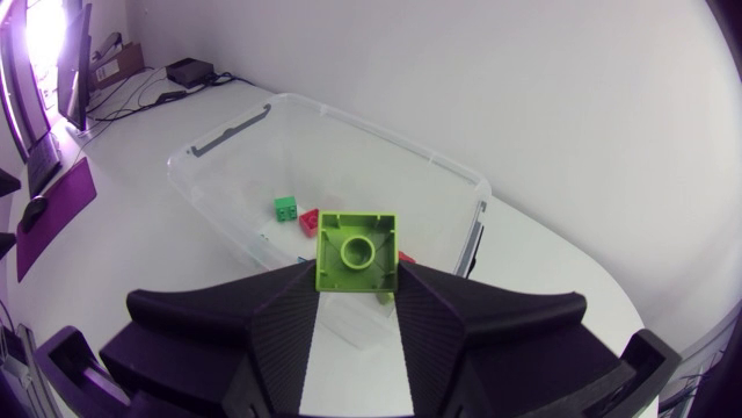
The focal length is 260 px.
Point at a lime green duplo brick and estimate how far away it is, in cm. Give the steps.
Position in the image: (356, 233)
Endpoints: (356, 213), (356, 292)
Size in the image = 292 − 213 = 79 px
Physical size ≈ 3.2 cm
Depth = focal length × physical size / size in the image = 260 × 3.2 / 79 = 10.5 cm
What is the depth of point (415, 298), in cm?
7.2
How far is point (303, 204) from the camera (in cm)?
41.2
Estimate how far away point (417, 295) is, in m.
0.070
